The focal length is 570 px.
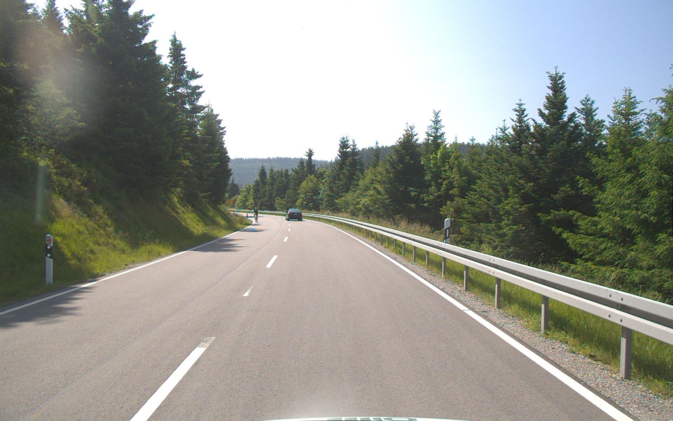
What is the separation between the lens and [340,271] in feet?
45.8

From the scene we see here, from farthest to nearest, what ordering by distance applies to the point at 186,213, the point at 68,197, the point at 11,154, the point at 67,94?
the point at 186,213 → the point at 67,94 → the point at 68,197 → the point at 11,154

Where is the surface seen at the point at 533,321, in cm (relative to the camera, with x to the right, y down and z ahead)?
(267, 152, 790)

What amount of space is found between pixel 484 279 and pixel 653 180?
686 centimetres

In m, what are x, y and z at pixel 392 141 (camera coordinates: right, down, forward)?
(4.67, -5.75, 52.35)

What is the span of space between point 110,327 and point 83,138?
24.0 metres

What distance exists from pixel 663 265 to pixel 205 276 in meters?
11.7

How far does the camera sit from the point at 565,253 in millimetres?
25827

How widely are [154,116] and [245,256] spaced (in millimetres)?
15834

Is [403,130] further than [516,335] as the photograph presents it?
Yes

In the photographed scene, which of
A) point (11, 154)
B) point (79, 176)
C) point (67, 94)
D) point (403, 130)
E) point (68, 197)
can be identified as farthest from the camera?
point (403, 130)

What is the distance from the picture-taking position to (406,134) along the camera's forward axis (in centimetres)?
5240

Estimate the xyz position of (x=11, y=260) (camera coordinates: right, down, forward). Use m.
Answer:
(-8.05, 1.24, 13.76)

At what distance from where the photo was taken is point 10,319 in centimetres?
838

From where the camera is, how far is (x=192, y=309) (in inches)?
346

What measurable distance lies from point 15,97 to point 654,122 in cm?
2128

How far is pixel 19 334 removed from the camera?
725 cm

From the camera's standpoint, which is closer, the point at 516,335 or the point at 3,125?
the point at 516,335

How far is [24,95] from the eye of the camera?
19855 mm

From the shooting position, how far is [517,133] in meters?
34.3

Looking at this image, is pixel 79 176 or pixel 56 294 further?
pixel 79 176

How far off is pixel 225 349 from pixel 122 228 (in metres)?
19.3

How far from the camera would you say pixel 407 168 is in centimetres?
5095
